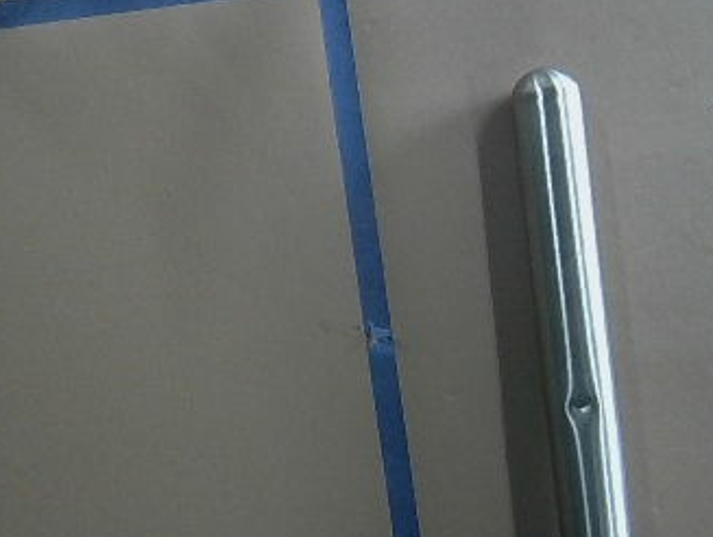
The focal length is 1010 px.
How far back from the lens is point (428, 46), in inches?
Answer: 14.4 in
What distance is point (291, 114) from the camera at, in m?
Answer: 0.363 m
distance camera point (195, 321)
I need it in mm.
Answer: 365 mm
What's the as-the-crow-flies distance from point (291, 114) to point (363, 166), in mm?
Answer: 32 mm
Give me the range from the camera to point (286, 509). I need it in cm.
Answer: 37.2 cm
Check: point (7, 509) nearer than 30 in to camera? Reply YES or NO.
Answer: YES
